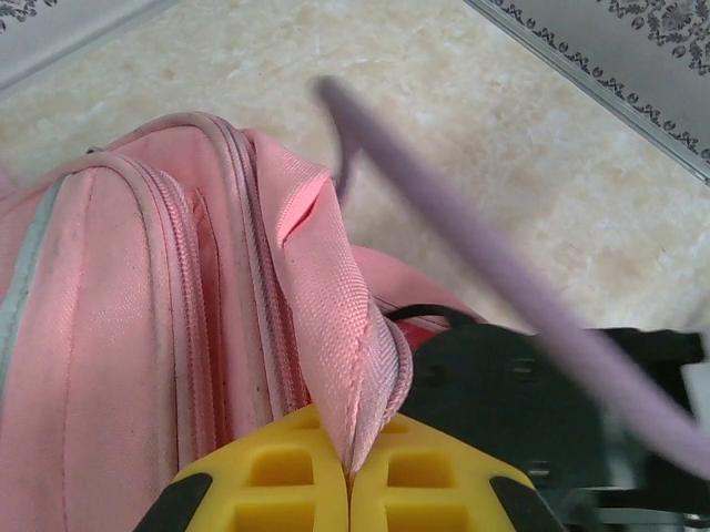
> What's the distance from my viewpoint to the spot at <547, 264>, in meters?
0.457 m
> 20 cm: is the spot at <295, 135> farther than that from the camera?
yes
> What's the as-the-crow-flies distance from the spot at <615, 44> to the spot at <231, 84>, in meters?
0.495 m
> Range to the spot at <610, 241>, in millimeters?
474 mm
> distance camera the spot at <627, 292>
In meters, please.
0.454 m
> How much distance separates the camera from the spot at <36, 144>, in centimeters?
45.5 cm
